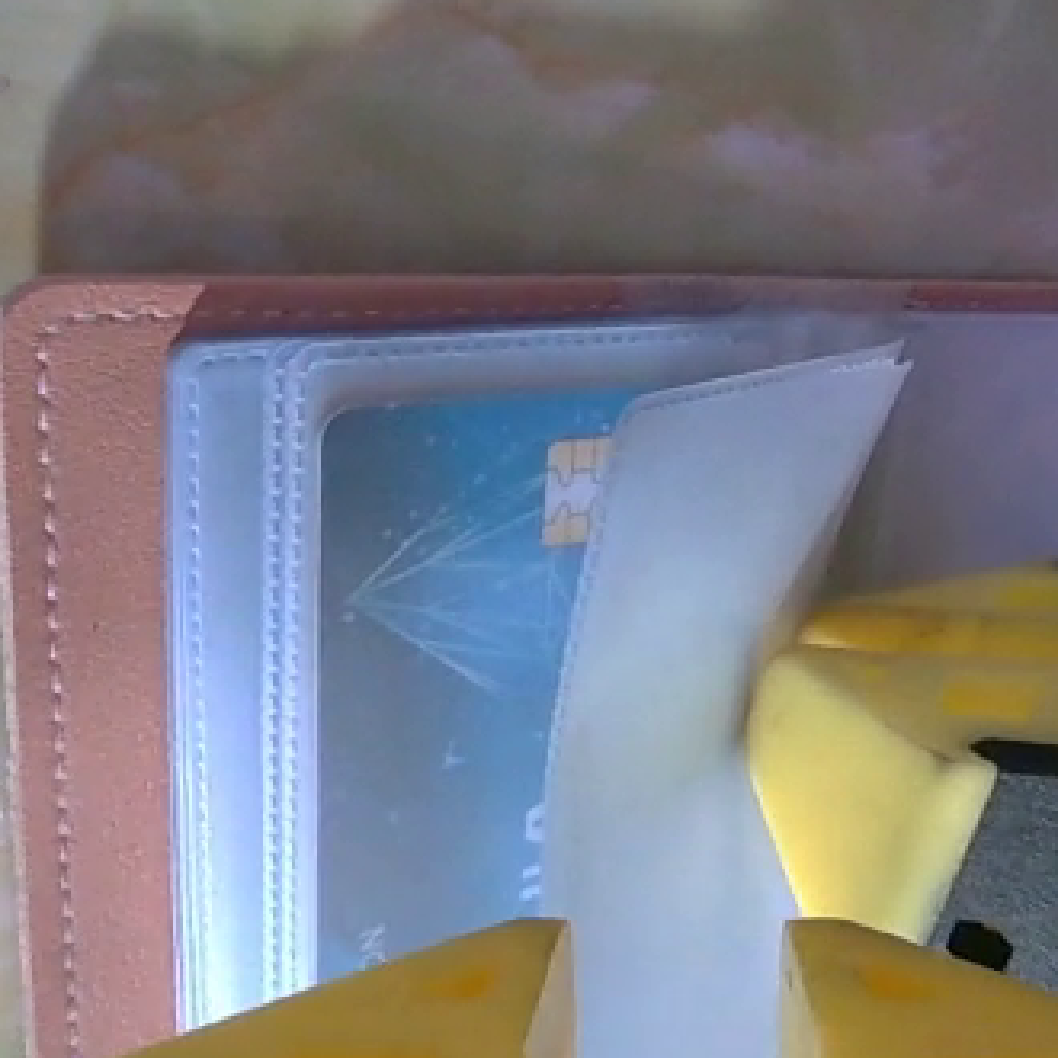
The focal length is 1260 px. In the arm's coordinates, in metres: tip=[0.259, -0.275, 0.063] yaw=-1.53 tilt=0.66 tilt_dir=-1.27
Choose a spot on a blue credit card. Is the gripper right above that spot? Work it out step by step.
Blue credit card: pixel (437, 607)
Spot straight below the gripper: (428, 687)
Error right in the picture ≈ 0.001 m
Error up in the picture ≈ 0.009 m
Picture right, in the arm's axes = (cos(yaw), sin(yaw)) = (cos(-1.53), sin(-1.53)) = (0.041, -0.999)
Picture up, in the arm's axes = (-sin(yaw), cos(yaw)) = (0.999, 0.041)
Move = error right × picture right + error up × picture up = 0.001 × (0.041, -0.999) + 0.009 × (0.999, 0.041) = (0.009, -0.001) m
Target = tip + move = (0.259, -0.275) + (0.009, -0.001) = (0.268, -0.276) m
Length of the move = √(0.009² + (-0.001)²) = 0.009 m
Lined up (within 0.02 m)? 0.009 < 0.02, so yes
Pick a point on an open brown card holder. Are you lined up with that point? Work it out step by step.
Open brown card holder: pixel (84, 671)
Spot straight below the gripper: (428, 687)
Error right in the picture ≈ -0.031 m
Error up in the picture ≈ 0.007 m
Picture right, in the arm's axes = (cos(yaw), sin(yaw)) = (cos(-1.53), sin(-1.53)) = (0.041, -0.999)
Picture up, in the arm's axes = (-sin(yaw), cos(yaw)) = (0.999, 0.041)
Move = error right × picture right + error up × picture up = -0.031 × (0.041, -0.999) + 0.007 × (0.999, 0.041) = (0.006, 0.031) m
Target = tip + move = (0.259, -0.275) + (0.006, 0.031) = (0.265, -0.244) m
Length of the move = √(0.006² + 0.031²) = 0.032 m
Lined up (within 0.02 m)? 0.032 ≥ 0.02, so no
